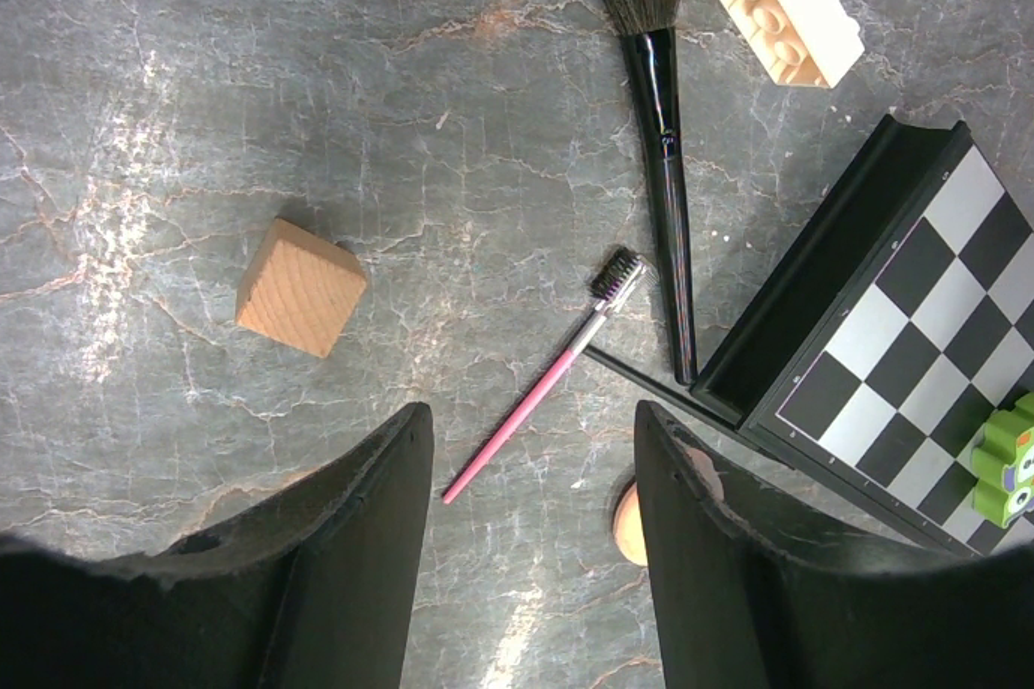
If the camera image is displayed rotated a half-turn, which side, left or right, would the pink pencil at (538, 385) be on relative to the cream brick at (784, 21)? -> Right.
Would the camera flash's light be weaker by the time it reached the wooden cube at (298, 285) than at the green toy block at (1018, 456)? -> No.
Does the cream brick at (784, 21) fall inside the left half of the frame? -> No.
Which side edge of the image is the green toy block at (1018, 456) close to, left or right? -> Right.
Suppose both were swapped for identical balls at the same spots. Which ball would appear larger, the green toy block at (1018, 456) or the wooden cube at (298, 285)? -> The wooden cube.
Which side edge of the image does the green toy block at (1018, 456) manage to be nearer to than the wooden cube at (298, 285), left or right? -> Right.
